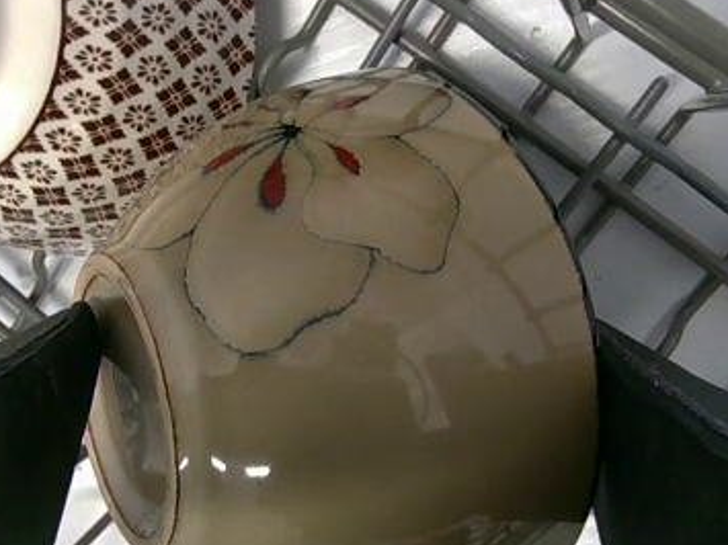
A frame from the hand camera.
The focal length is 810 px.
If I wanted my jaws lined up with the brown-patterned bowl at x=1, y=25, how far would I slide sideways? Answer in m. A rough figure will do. 0.07 m to the left
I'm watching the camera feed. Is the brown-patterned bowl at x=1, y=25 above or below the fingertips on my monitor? above
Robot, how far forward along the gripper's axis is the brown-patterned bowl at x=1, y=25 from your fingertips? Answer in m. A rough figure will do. 0.05 m
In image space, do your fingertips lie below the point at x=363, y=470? no
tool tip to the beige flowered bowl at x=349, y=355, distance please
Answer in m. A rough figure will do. 0.04 m
